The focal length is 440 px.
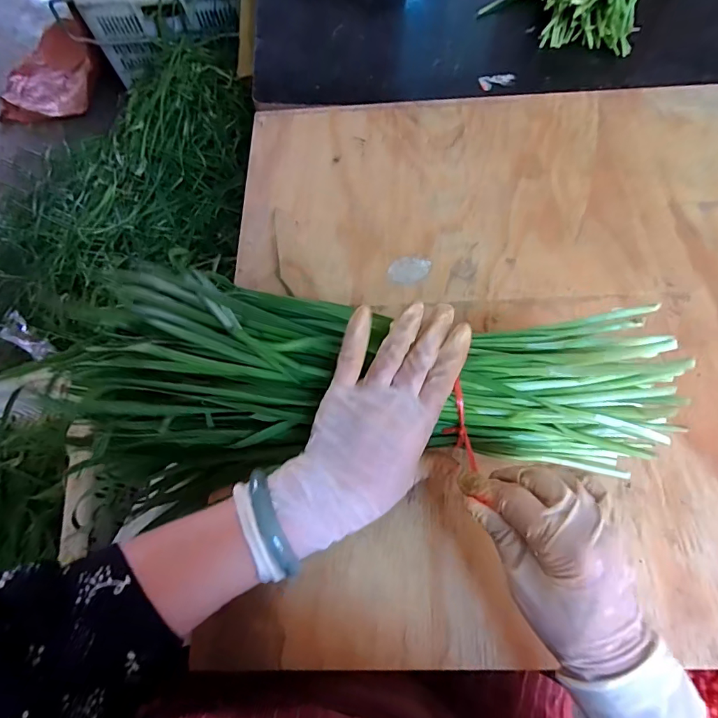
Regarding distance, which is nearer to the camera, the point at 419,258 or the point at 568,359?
the point at 568,359

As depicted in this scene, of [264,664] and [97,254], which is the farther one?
[97,254]

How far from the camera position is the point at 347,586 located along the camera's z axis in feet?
1.13

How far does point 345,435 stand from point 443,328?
0.10 m

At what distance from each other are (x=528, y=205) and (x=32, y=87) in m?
1.79

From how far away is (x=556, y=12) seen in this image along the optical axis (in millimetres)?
630

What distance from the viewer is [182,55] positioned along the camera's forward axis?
994 mm

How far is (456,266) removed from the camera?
46.3cm

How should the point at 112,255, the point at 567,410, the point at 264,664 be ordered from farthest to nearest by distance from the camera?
1. the point at 112,255
2. the point at 264,664
3. the point at 567,410

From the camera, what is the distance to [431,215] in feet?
1.61

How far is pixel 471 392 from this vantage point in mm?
302

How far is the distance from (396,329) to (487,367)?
0.219 feet

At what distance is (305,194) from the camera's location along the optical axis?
1.698 feet

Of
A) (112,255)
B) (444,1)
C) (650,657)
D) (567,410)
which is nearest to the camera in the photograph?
(650,657)

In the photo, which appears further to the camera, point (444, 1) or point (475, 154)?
point (444, 1)

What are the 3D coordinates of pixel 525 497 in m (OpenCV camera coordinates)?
(0.090, 0.075, 0.240)

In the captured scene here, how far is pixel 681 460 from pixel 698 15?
71.0 cm

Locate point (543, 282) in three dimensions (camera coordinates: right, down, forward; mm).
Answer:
(187, -78, 450)

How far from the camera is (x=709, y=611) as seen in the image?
1.075 feet

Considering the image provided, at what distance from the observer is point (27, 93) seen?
147.1 centimetres

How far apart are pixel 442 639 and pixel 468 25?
2.627ft

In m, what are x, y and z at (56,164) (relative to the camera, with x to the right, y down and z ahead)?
(-0.889, -0.571, 1.304)

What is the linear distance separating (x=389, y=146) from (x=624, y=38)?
0.38 m
